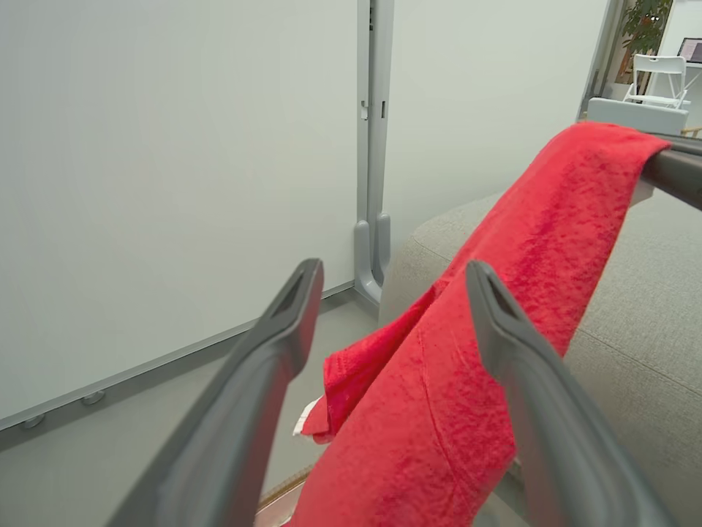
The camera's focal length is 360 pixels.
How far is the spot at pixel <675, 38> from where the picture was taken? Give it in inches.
around 109.7 in
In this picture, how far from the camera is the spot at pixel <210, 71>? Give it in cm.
around 57.2 cm
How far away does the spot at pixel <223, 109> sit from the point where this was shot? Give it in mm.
around 604 mm
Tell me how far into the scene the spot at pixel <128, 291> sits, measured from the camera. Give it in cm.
around 63.4 cm
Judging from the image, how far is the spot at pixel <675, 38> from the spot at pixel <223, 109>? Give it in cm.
around 415.0 cm
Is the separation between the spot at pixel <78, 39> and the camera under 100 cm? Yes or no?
yes
